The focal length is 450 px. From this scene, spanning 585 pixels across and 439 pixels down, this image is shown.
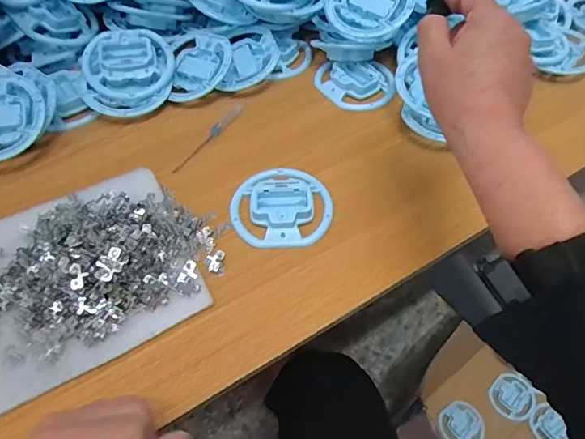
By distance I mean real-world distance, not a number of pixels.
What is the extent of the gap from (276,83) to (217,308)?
0.320m

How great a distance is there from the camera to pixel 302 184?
18.72 inches

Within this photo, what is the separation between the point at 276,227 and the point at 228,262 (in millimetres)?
57

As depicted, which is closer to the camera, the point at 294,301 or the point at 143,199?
the point at 294,301

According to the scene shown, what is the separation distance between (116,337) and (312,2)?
46.6 cm

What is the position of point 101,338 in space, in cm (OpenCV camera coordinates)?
(-16.1, 10.0, 38.9)

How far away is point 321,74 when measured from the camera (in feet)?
1.970

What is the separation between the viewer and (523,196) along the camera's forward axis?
0.269 metres

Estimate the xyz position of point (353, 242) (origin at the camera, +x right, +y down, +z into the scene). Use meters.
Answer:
(0.061, 0.023, 0.450)

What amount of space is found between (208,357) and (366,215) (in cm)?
20.9

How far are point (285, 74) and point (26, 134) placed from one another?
0.314m

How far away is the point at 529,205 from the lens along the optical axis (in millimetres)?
265

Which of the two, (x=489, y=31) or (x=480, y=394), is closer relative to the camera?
(x=489, y=31)

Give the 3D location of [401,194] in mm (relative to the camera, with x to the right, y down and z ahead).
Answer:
(119, -27, 488)

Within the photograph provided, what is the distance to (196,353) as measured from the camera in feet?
1.273

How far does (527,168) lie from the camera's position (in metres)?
0.272

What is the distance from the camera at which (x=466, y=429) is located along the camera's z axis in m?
1.023

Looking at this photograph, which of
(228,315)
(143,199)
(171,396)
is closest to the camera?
(171,396)

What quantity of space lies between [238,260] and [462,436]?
2.797ft

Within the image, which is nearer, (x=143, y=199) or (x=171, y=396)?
(x=171, y=396)

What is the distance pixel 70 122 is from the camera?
1.840 ft

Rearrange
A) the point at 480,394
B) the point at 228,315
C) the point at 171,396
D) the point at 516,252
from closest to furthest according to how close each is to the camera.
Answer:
the point at 516,252 < the point at 171,396 < the point at 228,315 < the point at 480,394

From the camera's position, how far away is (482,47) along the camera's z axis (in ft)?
1.005
